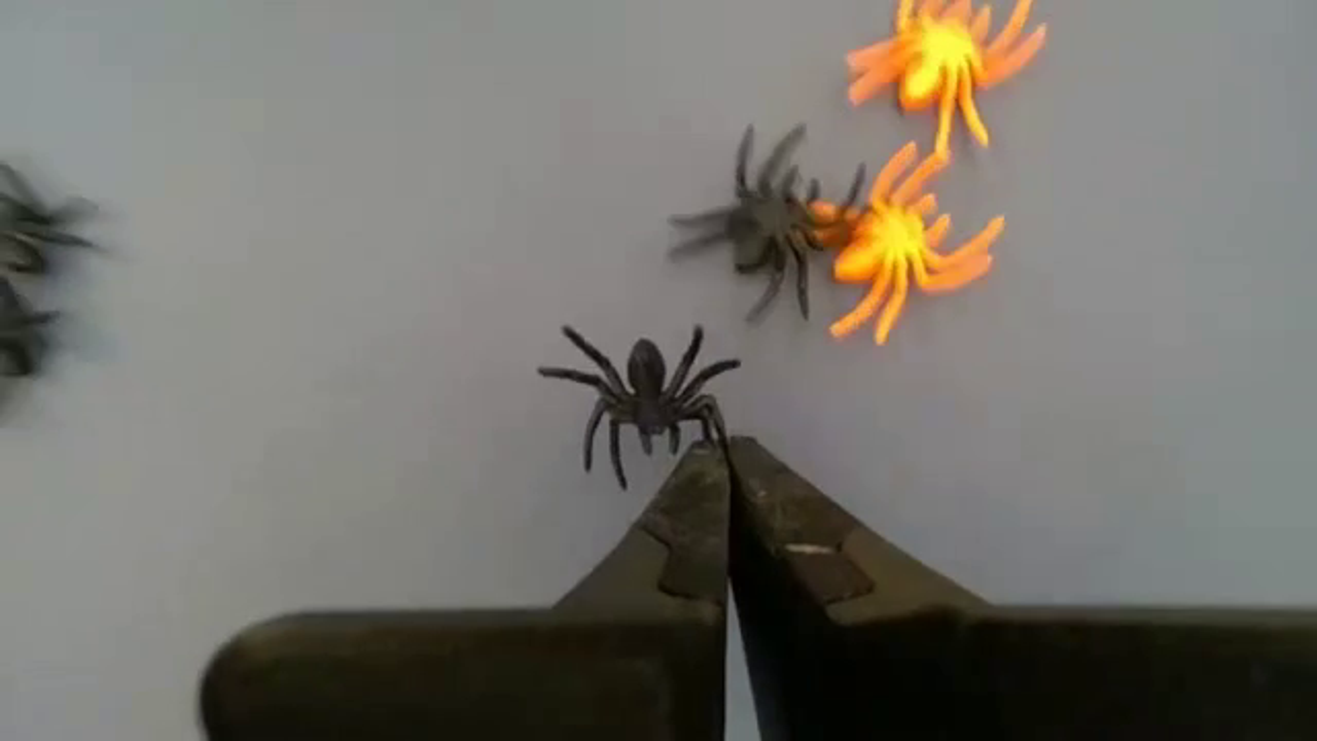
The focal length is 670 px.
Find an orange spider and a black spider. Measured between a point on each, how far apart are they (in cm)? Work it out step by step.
Orange spider: at (890, 248), depth: about 11.7 cm
Black spider: at (651, 408), depth: about 11.8 cm
Offset in the image plane: about 5.0 cm
Depth offset = 11.8 - 11.7 = 0.1 cm
Total distance = sqrt(offset in the image plane^2 + depth offset^2) = sqrt(5.0^2 + 0.1^2) = 5.0 cm
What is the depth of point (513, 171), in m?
0.13
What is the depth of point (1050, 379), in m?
0.12
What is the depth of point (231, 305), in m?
0.13
